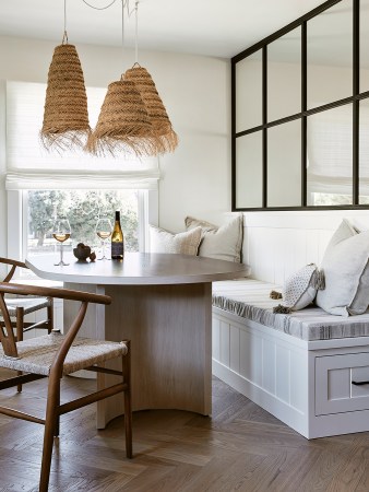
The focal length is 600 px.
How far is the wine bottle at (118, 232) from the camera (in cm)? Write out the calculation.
Edge pixels: (117, 210), (117, 259)
Physical size ≈ 30.0 cm
Size in pixels = 259 − 210 = 49 px
Depth = focal length × physical size ÷ size in pixels = 600 × 30.0 ÷ 49 = 367.3 cm
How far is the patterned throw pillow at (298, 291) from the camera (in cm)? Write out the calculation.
Edge pixels: (314, 263), (279, 313)
Physical size ≈ 31.9 cm
Size in pixels = √((314 − 279)² + (313 − 263)²) = 61 px
Depth = focal length × physical size ÷ size in pixels = 600 × 31.9 ÷ 61 = 313.8 cm
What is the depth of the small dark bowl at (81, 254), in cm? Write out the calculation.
Edge pixels: (73, 252), (90, 252)
Physical size ≈ 10.6 cm
Size in pixels = 90 − 73 = 17 px
Depth = focal length × physical size ÷ size in pixels = 600 × 10.6 ÷ 17 = 374.1 cm
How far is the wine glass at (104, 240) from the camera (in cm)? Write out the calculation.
Edge pixels: (103, 216), (103, 259)
Physical size ≈ 37.0 cm
Size in pixels = 259 − 216 = 43 px
Depth = focal length × physical size ÷ size in pixels = 600 × 37.0 ÷ 43 = 516.3 cm
